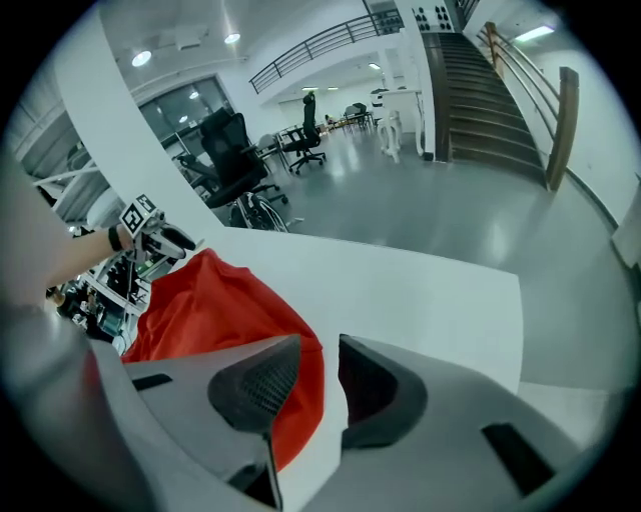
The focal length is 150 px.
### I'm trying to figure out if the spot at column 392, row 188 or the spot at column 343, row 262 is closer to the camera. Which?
That's the spot at column 343, row 262.

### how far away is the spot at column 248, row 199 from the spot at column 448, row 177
Just about 1629 millimeters.

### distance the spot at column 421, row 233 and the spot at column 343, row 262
I'd say 880 millimeters.

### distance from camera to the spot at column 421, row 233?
Roughly 820 millimeters.

